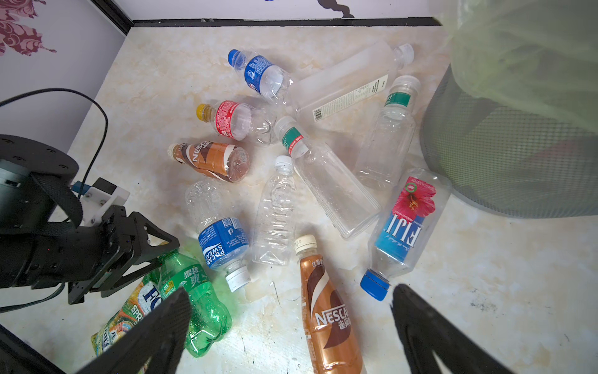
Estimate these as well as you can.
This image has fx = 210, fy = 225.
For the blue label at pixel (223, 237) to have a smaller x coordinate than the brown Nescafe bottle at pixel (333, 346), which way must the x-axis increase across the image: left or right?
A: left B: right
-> B
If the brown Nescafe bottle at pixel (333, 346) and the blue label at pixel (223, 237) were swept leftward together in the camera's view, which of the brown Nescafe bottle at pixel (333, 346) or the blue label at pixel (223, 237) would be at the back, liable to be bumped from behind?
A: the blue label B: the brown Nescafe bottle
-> B
